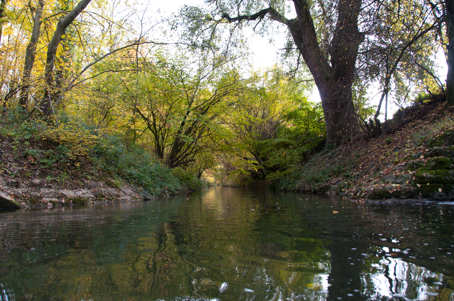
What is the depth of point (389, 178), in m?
6.53
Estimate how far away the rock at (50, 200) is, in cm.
632.0
